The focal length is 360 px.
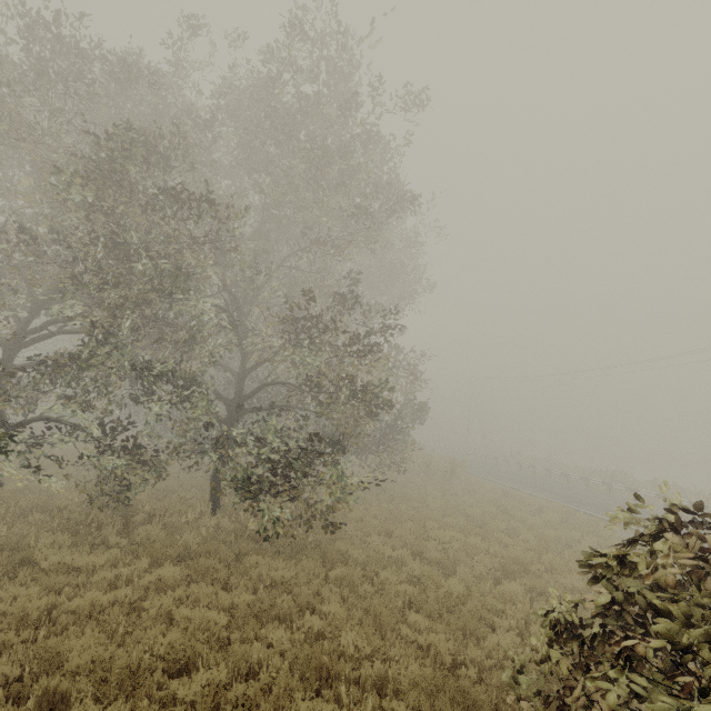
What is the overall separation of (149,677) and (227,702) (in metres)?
1.18

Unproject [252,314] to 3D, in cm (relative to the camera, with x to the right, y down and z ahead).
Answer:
(-381, -150, 1318)

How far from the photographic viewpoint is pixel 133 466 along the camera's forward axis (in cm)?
1043

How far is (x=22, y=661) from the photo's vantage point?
499 centimetres

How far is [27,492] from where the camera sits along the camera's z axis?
41.1 ft

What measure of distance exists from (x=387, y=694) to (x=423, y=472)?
67.1ft

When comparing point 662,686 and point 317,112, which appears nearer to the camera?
point 662,686

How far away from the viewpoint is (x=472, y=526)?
13898 mm

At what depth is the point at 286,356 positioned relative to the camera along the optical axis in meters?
10.9

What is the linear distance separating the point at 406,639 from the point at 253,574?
3446 mm

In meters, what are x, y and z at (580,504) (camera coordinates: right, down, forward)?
(13.01, 8.64, 20.56)

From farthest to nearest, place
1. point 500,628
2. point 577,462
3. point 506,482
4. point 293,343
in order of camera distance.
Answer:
1. point 577,462
2. point 506,482
3. point 293,343
4. point 500,628

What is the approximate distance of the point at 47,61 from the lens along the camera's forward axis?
30.5 feet

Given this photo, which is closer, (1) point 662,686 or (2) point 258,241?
(1) point 662,686

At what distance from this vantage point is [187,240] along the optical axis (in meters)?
8.37

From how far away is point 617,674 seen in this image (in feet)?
10.5

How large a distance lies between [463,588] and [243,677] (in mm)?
5274

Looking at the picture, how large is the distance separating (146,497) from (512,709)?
1407cm

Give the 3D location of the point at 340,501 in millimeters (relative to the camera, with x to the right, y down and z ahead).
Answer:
(-400, 3901, 9492)

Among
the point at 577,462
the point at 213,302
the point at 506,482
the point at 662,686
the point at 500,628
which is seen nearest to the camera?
the point at 662,686

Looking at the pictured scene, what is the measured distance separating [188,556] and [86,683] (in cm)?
439

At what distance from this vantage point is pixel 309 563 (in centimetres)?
924

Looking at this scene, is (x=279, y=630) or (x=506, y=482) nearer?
(x=279, y=630)
